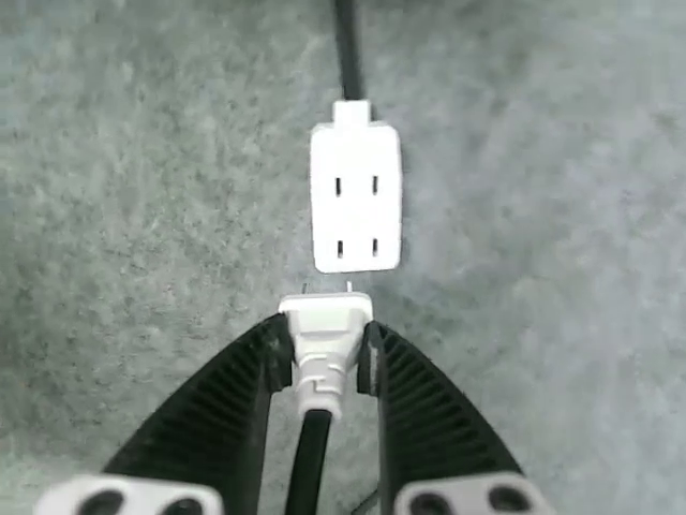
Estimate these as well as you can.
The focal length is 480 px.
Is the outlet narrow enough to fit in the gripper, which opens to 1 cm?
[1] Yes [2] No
2
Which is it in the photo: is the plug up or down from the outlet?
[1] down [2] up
1
